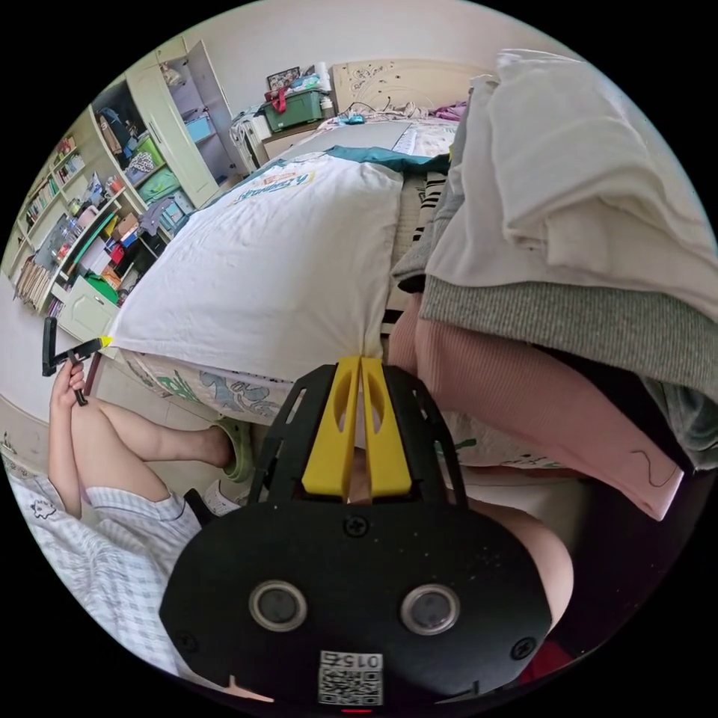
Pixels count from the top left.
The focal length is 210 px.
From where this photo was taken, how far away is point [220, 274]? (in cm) 27.9
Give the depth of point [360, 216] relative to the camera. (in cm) 28.0
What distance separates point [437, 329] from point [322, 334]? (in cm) 11.4
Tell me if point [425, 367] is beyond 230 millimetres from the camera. No
